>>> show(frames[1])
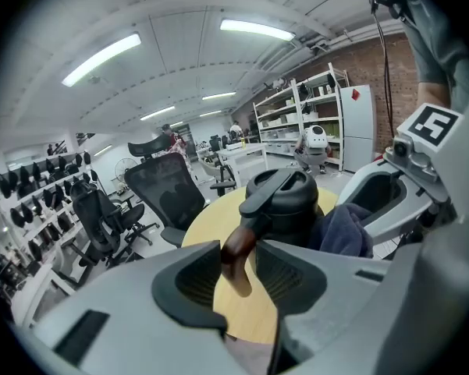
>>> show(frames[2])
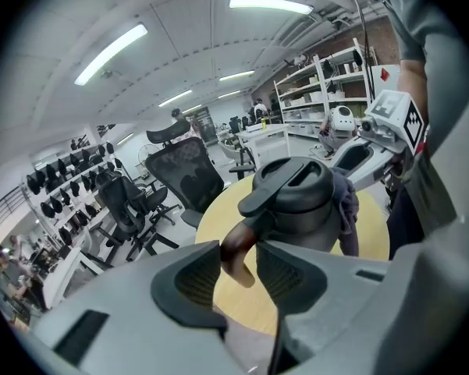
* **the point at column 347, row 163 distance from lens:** 0.16 meters
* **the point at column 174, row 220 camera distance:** 1.80 meters
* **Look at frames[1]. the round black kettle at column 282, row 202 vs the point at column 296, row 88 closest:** The round black kettle at column 282, row 202
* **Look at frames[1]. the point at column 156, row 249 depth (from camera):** 1.36 meters
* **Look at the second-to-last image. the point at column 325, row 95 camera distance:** 1.46 meters
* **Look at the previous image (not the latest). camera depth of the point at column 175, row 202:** 0.88 meters
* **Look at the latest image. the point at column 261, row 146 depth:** 1.55 meters
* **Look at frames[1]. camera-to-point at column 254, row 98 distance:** 4.22 meters
